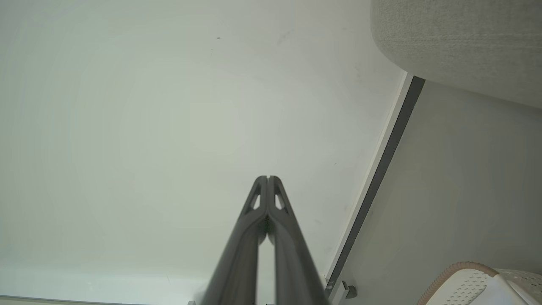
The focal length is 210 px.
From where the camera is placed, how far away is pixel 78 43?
1.562ft

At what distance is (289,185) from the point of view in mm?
698

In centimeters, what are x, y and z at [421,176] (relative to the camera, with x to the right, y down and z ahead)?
(41.3, 6.6, 55.3)

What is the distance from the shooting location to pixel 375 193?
736 mm

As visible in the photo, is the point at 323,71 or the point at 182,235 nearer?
the point at 323,71

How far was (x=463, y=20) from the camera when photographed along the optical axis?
0.16 meters

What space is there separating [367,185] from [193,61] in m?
0.66

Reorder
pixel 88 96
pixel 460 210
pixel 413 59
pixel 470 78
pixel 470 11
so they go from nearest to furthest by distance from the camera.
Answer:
1. pixel 470 11
2. pixel 470 78
3. pixel 413 59
4. pixel 460 210
5. pixel 88 96

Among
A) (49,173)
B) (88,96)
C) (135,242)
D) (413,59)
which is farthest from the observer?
(135,242)

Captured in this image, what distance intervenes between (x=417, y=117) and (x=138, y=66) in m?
0.77

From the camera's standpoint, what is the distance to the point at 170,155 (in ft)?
2.08

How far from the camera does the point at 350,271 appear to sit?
0.85 meters

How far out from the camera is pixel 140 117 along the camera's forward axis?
1.880 feet

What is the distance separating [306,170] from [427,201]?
0.34 metres

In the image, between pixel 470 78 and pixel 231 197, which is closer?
pixel 470 78

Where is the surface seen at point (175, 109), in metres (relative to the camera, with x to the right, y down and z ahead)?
(-0.264, -0.120, 0.569)

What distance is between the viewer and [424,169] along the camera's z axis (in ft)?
1.78

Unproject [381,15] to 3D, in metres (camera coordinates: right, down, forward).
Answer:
(0.150, -0.184, 0.269)

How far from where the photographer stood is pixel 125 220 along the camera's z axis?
74.6cm

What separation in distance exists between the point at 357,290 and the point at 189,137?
2.772 ft

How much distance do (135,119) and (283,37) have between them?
0.46 metres

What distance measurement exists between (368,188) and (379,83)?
0.35 metres

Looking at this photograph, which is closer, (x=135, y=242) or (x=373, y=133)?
(x=373, y=133)
